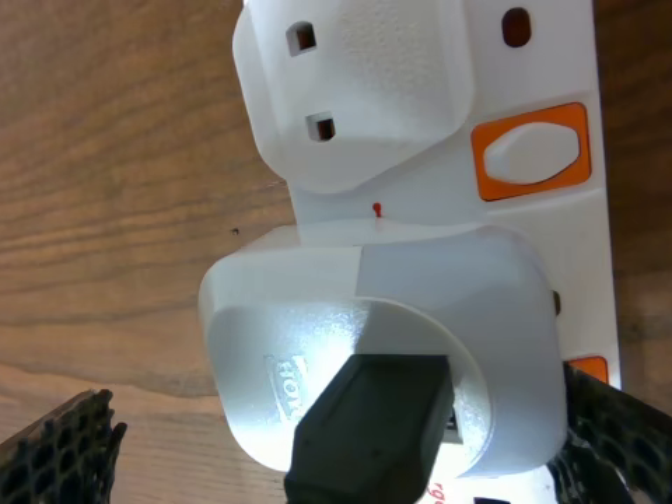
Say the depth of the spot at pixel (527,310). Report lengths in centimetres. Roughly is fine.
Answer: It's about 7 cm away.
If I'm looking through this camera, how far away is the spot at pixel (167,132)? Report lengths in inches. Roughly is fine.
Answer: The depth is 6 in.
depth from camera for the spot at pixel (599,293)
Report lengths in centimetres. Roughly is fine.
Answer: I'd say 10 cm.
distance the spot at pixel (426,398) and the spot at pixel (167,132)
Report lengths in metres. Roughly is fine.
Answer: It comes to 0.12 m.
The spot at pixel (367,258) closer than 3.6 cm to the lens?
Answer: no
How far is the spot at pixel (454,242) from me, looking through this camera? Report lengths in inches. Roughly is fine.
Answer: Roughly 3 in from the viewpoint.
